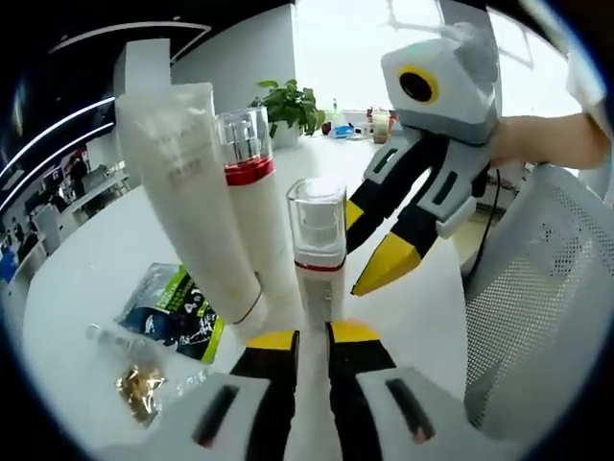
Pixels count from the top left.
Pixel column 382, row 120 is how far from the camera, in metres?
Approx. 0.803 m.

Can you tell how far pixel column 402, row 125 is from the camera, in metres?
Approx. 0.139 m.

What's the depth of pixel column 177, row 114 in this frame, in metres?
Approx. 0.070 m.

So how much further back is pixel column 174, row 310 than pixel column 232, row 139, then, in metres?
Approx. 0.056 m.

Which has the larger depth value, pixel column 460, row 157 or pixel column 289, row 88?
Pixel column 289, row 88.

